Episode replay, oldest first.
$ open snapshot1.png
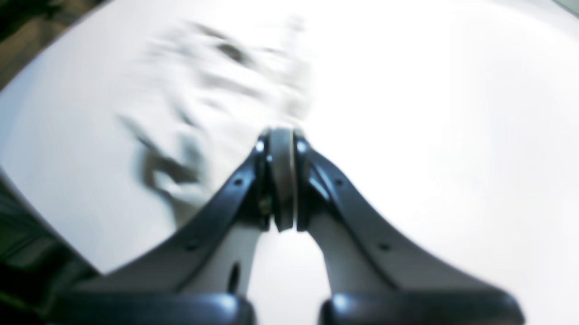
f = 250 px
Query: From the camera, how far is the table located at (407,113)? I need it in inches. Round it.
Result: Approx. 12 inches.
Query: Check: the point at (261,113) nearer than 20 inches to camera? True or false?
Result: True.
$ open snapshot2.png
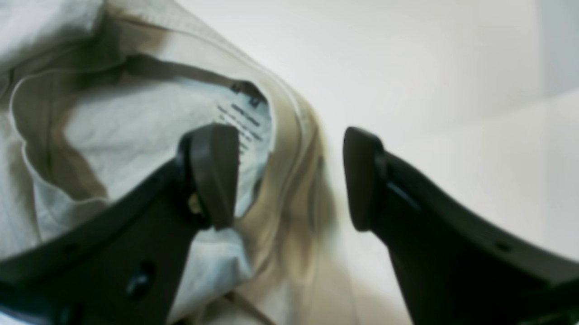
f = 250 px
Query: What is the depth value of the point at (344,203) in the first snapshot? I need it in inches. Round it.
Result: Approx. 3 inches.
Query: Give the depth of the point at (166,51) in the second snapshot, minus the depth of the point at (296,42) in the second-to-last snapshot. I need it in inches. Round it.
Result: -11 inches.
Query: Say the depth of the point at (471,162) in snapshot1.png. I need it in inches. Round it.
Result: Approx. 11 inches.
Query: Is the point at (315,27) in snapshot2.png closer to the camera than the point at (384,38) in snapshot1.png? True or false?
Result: True.
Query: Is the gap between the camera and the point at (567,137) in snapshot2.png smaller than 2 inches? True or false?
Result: False.
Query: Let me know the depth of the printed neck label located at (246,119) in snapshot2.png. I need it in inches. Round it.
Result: Approx. 5 inches.
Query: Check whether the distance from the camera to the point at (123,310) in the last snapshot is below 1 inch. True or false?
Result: False.
